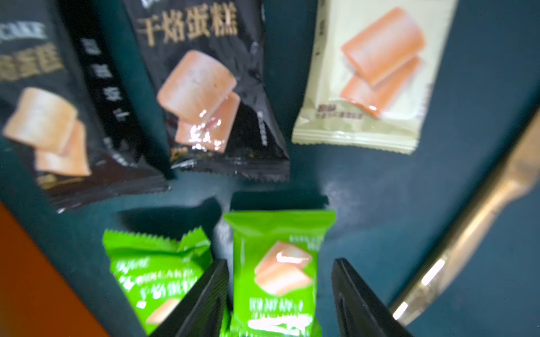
In the picture, if the outer green packet @ (277, 271) slid a little to the right, would the sideways gap between the outer green packet @ (277, 271) and the wooden knife @ (467, 233) widen?
=> no
The arm sets a ruler down so it separates the wooden knife @ (467, 233) from the outer green packet @ (277, 271). Which side of the ruler is the wooden knife @ (467, 233) on in the image, right or left?
=> right
Moving at the same steady speed straight from the camera, which could the gripper reach first, the pale yellow packet @ (377, 75) or the wooden knife @ (467, 233)?
=> the pale yellow packet
If a robot cleared objects in order of distance from the camera, nearest first, would the wooden knife @ (467, 233) be cleared before the pale yellow packet @ (377, 75)?
=> no
